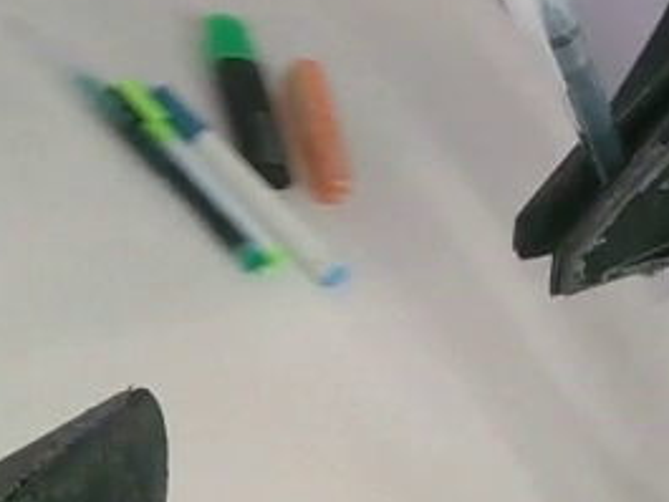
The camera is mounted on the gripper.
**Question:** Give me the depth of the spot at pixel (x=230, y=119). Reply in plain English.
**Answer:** 0.539 meters from the camera.

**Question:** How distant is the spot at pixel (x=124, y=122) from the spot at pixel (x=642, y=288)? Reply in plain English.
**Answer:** Roughly 0.345 meters.

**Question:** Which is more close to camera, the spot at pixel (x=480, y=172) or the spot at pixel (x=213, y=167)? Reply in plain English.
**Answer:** The spot at pixel (x=213, y=167) is in front.

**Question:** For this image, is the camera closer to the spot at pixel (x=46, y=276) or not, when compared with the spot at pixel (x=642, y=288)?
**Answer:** Yes.

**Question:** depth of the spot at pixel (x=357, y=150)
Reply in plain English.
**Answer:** It's roughly 0.589 meters from the lens.

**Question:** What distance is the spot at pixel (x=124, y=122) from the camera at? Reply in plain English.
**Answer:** Looks like 0.492 meters.

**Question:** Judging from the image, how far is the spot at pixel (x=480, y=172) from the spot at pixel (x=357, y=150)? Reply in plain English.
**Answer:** Just about 0.096 meters.

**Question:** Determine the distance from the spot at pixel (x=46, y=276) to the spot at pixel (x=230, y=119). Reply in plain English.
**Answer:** My estimate is 0.152 meters.

